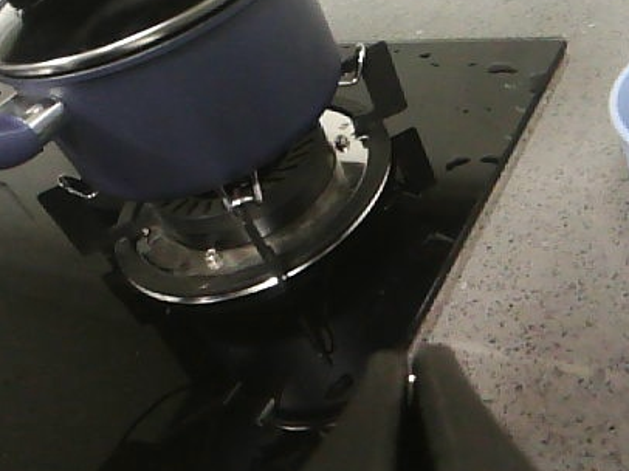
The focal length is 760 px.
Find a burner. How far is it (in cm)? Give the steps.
Pixel: (225, 245)
Endpoints: (127, 280), (389, 156)
Size in pixels = sqrt((389 - 127)^2 + (280 - 156)^2) = 290 px
Real size: about 16.7 cm
Distance from the camera = focal length * real size / size in pixels = 760 * 16.7 / 290 = 43.8 cm
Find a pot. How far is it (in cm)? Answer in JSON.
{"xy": [177, 67], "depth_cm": 33.6}
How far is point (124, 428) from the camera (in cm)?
36.3
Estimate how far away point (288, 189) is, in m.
0.418
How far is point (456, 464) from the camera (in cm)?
8.1
